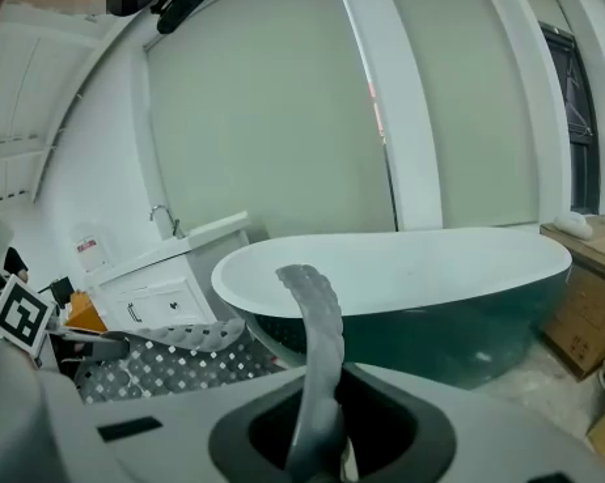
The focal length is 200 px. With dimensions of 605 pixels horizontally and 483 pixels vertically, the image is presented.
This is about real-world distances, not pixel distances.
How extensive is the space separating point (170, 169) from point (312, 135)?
1078 millimetres

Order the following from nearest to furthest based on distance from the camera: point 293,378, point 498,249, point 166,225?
point 293,378 < point 498,249 < point 166,225

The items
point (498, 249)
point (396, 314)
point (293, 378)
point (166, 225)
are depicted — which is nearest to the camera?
point (293, 378)

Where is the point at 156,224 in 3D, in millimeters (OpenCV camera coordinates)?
(-1080, -144, 1343)

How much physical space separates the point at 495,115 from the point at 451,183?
0.535 metres

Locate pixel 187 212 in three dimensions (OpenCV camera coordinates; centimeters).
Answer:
(-85.9, -22.5, 142.4)

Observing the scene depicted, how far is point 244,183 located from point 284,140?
0.368 m

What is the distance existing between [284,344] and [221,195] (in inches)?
45.80

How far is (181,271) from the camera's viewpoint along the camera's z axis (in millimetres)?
736

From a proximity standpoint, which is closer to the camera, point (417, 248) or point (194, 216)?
point (417, 248)

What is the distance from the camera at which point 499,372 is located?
429 mm

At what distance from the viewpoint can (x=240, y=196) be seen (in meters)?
1.289

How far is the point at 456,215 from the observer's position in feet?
3.147

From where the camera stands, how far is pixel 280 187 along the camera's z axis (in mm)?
1212

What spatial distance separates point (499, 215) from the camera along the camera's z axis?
0.873 metres

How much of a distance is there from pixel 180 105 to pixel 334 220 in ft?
4.554

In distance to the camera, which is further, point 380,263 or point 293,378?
point 380,263

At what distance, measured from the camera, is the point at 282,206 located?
1.240 meters

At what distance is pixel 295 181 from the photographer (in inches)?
46.49

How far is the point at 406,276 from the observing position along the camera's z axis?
88.3 cm

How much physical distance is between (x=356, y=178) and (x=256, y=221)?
68.8 centimetres

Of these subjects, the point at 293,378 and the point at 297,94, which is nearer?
the point at 293,378

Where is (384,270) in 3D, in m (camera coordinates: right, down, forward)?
(0.404, 0.140, 0.916)
